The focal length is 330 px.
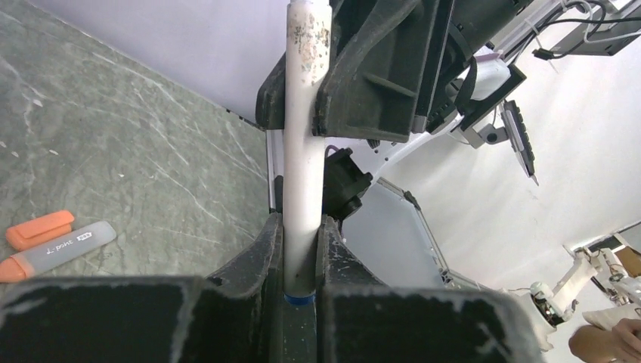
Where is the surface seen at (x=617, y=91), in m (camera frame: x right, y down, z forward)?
(0.990, -0.307, 1.073)

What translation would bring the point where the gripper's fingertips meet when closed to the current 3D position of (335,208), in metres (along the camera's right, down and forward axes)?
(0.028, 0.017, 0.307)

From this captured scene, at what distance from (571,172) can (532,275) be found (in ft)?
3.408

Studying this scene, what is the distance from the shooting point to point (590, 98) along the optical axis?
1.081 metres

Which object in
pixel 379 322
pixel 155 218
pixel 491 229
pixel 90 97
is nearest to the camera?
pixel 379 322

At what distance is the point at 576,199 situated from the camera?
5.096 ft

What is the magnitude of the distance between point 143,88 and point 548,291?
107.3 centimetres

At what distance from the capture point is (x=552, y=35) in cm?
66.7

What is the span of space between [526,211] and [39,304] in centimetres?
183.0

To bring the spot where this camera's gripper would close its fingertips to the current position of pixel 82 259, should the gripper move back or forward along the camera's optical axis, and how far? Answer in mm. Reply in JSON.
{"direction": "forward", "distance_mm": 149}

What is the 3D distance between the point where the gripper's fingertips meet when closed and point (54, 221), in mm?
269

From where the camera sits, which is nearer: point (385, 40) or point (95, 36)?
point (385, 40)

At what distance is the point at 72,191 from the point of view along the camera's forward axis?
33.2 cm

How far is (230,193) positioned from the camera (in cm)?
48.7

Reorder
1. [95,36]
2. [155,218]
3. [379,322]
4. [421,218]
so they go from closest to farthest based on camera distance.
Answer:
[379,322] < [155,218] < [95,36] < [421,218]

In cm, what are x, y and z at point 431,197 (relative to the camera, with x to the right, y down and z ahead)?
(44.7, 5.7, 130.8)

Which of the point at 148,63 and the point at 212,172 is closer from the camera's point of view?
the point at 212,172

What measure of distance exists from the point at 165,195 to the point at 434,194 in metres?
1.100

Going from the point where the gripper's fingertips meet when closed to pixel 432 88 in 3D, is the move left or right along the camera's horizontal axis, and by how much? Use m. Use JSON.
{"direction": "right", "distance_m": 0.065}

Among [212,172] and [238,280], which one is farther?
[212,172]

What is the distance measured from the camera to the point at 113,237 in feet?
1.055

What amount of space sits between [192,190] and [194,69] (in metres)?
0.300

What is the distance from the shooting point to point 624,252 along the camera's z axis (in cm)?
196.2

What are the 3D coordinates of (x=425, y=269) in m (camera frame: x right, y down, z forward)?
(0.248, 0.202, 0.766)

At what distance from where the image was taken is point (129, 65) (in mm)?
524

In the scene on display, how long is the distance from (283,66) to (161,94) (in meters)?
0.500

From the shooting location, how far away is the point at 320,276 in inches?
3.13
